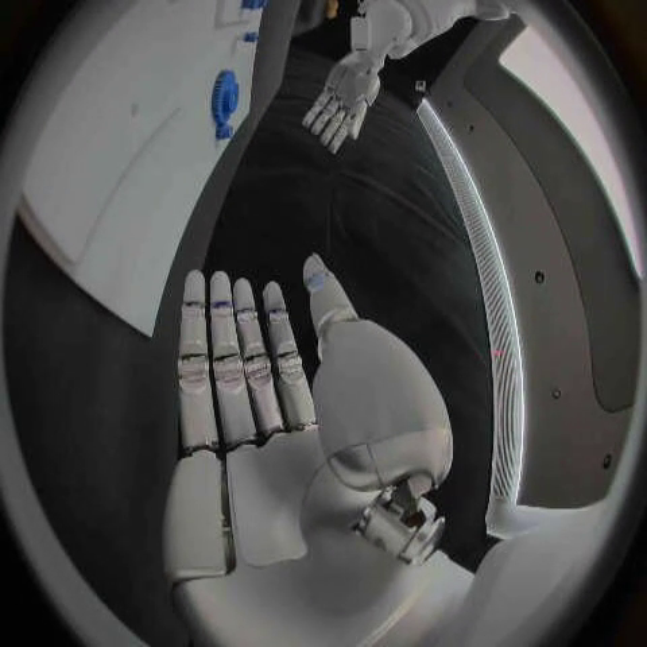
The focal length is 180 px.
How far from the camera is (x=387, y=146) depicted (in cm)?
118.7

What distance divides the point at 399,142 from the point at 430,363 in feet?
5.430

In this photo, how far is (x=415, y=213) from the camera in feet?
3.355

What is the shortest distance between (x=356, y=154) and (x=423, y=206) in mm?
566

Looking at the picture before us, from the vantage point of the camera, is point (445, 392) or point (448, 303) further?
point (448, 303)

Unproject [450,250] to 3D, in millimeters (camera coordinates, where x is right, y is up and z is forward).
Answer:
(933, 412, 1041)

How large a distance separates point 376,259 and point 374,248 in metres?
0.051

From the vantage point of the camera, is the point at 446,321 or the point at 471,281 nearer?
the point at 446,321

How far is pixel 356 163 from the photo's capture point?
0.969m

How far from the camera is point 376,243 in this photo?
840 mm

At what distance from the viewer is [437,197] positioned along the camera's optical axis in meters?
1.215

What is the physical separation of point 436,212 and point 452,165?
1.076 meters

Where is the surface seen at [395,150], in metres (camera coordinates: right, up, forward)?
(0.667, 1.197, 1.217)

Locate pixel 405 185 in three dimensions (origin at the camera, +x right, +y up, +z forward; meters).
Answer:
(0.626, 0.797, 1.083)

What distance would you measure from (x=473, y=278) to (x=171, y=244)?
1.610 m

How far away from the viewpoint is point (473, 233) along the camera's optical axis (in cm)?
123.6

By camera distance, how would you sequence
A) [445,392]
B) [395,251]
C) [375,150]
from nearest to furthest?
[445,392] → [395,251] → [375,150]

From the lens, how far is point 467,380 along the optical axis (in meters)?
0.786

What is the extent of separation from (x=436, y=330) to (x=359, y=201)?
2.218 ft

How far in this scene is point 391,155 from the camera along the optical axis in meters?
1.159

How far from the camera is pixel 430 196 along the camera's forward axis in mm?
1175

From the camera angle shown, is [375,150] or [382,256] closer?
[382,256]

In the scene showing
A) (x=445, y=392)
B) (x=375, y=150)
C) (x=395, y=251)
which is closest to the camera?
(x=445, y=392)
